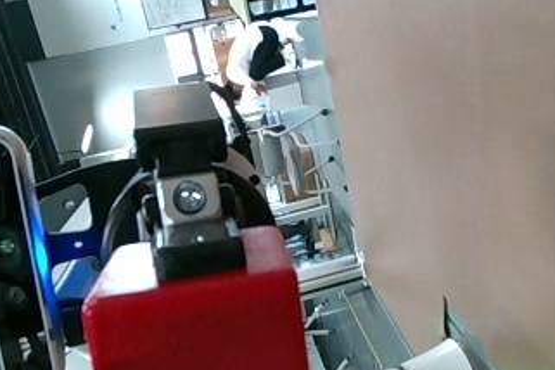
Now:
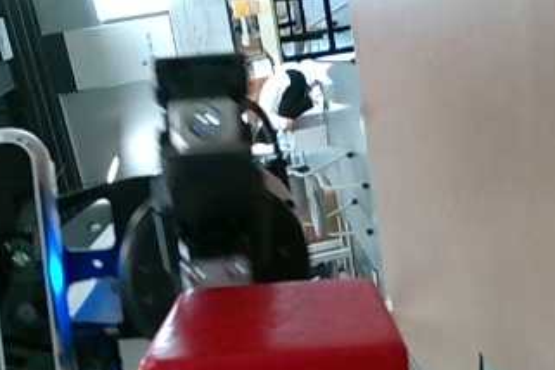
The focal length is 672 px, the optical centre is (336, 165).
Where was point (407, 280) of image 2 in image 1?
[377, 233]
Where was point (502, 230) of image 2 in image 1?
[457, 179]
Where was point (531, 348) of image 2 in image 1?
[488, 291]
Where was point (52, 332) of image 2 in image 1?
moved
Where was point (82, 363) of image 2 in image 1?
moved
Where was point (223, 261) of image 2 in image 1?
moved
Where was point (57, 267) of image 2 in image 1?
moved
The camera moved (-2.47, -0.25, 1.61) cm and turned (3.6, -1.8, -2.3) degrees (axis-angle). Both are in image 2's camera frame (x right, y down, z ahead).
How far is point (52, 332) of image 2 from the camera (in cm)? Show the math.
Same point in image 1: it moved, so can't triangulate
Estimated depth ≈ 23.8 cm
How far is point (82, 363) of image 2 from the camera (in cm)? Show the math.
Same point in image 1: it moved, so can't triangulate
Estimated depth ≈ 25.6 cm
